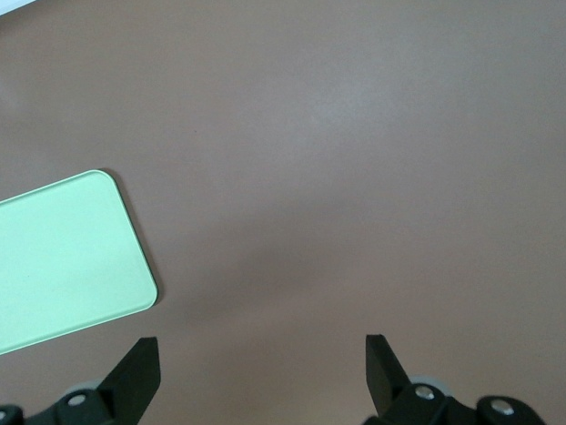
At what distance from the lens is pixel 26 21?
1.910 ft

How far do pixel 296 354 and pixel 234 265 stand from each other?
8.00 inches

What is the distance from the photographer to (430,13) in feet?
1.806

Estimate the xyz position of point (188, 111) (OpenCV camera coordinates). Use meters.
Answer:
(-0.158, -0.170, 0.592)

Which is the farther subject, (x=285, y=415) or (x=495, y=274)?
(x=285, y=415)

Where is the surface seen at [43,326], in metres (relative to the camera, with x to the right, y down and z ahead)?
(-0.452, 0.215, 0.662)

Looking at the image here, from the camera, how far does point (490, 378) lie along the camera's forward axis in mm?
639

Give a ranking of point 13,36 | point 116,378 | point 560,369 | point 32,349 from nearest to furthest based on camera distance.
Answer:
1. point 116,378
2. point 13,36
3. point 560,369
4. point 32,349

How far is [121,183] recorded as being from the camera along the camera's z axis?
0.617 m

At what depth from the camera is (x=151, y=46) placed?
1.899ft

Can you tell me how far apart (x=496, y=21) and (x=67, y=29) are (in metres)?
0.694

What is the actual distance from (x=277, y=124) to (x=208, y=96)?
0.124 meters

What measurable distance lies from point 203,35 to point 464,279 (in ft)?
1.994

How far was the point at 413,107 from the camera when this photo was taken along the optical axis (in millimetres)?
574

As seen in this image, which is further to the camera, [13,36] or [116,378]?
[13,36]

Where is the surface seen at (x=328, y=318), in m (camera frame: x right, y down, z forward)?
(0.083, 0.191, 0.636)

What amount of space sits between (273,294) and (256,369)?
15.4cm

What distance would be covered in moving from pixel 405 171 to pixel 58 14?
2.069ft

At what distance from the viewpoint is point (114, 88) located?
592 millimetres

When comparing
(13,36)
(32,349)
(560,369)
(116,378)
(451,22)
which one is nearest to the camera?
(116,378)

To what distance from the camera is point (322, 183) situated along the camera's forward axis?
600 mm

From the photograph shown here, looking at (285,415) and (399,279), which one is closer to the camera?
(399,279)

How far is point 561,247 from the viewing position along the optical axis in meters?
0.596
